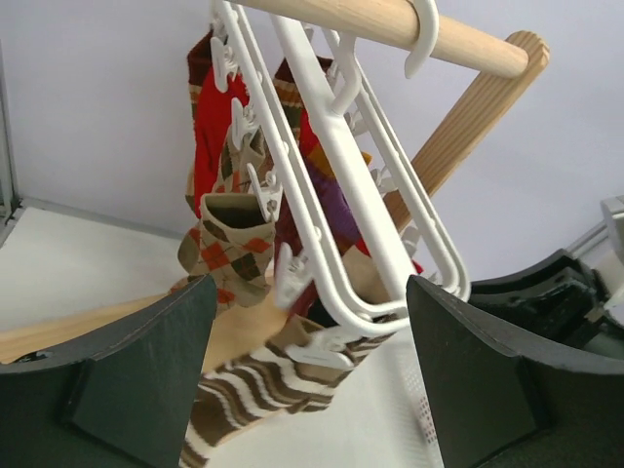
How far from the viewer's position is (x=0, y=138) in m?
0.62

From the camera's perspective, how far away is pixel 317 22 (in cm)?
20.0

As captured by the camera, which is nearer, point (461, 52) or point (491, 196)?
point (461, 52)

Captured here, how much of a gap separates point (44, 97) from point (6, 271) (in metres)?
0.28

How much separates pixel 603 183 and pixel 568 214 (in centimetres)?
9.5

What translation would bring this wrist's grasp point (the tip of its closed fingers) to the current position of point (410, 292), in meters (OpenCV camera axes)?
(0.039, 0.003, -0.002)

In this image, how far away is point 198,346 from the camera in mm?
130

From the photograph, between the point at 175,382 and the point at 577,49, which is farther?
the point at 577,49

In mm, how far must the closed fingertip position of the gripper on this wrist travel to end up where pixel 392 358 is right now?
700

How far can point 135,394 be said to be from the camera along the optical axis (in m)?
0.09

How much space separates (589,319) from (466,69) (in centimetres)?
49.5

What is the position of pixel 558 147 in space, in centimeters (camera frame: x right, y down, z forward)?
(47.5, -18.0, 73.8)

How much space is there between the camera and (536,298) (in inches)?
9.97

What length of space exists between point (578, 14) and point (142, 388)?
0.74 meters

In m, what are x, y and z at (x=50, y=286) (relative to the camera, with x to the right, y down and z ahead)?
(-0.420, 0.073, 0.601)

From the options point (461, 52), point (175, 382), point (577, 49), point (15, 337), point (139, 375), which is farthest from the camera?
point (577, 49)

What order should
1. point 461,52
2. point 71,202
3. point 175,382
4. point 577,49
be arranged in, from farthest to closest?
point 71,202
point 577,49
point 461,52
point 175,382

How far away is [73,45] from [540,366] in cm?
69.5

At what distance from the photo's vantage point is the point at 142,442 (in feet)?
0.29

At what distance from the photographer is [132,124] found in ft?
2.10

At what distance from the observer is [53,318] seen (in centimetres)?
57.2

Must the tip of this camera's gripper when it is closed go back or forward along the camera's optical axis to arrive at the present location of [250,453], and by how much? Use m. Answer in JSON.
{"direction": "forward", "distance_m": 0.408}

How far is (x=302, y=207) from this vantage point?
0.22 metres

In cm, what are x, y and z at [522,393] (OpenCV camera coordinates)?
(3.7, 2.8, 6.8)

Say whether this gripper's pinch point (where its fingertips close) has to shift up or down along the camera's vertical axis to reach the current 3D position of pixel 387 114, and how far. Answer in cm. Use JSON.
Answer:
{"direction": "up", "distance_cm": 23.2}

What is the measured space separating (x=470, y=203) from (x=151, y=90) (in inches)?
25.73

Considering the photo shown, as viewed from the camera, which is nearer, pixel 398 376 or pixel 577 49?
pixel 577 49
